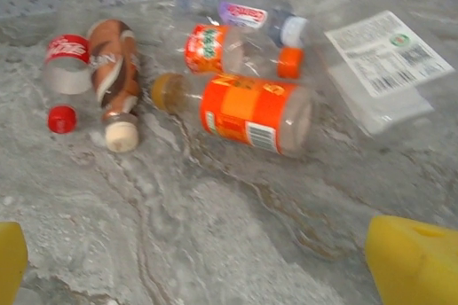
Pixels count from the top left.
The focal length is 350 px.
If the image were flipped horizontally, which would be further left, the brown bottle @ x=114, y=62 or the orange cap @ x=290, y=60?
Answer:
The orange cap.
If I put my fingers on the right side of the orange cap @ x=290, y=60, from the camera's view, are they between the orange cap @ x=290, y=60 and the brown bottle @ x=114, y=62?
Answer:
No.
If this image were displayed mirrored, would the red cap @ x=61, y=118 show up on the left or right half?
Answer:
Right.
